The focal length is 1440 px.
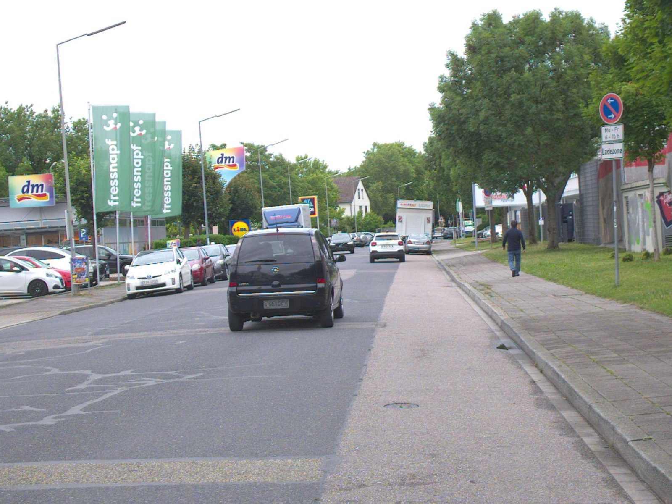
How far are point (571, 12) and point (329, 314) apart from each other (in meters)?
43.0

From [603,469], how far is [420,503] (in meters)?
1.86

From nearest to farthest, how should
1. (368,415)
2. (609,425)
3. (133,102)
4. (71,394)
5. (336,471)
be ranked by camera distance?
(336,471) → (609,425) → (368,415) → (71,394) → (133,102)

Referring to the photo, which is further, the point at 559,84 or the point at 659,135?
the point at 559,84

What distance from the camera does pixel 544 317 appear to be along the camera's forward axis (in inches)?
889

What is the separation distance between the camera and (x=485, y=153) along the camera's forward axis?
203ft

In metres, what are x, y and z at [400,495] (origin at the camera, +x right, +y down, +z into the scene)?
(0.37, 1.39, 8.29)

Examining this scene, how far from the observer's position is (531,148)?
6210 centimetres

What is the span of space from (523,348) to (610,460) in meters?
9.30

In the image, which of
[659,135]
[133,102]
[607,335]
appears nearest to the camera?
[607,335]

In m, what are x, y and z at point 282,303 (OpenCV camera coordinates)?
(-0.82, 0.79, 21.98)

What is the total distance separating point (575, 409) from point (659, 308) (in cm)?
978

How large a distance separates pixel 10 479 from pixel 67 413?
342 centimetres

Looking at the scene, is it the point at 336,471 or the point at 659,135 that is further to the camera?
the point at 659,135

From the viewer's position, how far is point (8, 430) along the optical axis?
37.9ft

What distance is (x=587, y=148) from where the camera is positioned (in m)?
60.4

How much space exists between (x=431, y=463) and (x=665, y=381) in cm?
408

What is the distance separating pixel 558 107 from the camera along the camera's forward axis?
5798cm

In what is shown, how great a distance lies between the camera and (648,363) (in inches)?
568

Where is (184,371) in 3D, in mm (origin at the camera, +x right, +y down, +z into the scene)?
(-1726, 1354, 16378)

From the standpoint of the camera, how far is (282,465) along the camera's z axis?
31.0ft

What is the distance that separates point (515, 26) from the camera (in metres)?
62.1

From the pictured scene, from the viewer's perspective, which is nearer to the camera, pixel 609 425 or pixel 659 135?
pixel 609 425
